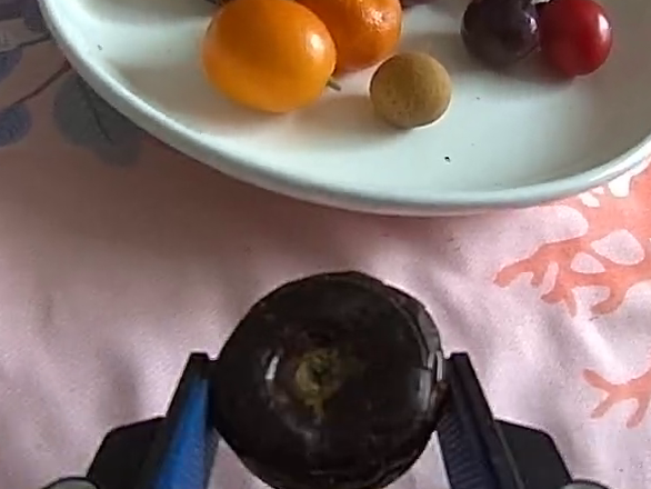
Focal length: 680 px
Operator: Which has less clearance from the photo's bottom edge, the small tan round fruit at pixel (409,89) or the dark wrinkled passion fruit at pixel (328,380)?
1. the small tan round fruit
2. the dark wrinkled passion fruit
Robot: 2
Operator: If a point cloud filter discards everything beyond a cutoff distance, which of the small tan round fruit at pixel (409,89) or the dark wrinkled passion fruit at pixel (328,380) could survive while the other is cut?
1. the dark wrinkled passion fruit
2. the small tan round fruit
Robot: 1
